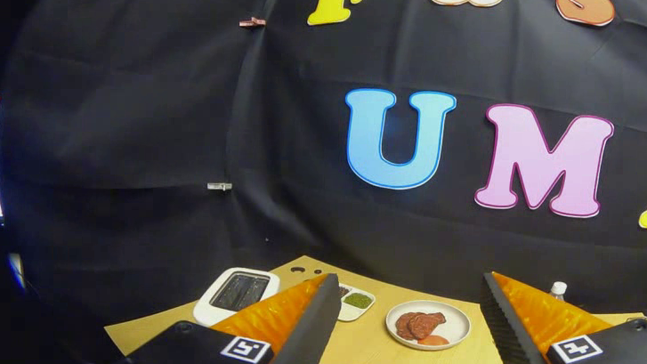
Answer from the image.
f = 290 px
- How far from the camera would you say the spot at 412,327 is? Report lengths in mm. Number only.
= 568
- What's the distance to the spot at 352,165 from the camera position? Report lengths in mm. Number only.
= 892
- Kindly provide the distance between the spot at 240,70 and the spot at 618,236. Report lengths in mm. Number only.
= 1497
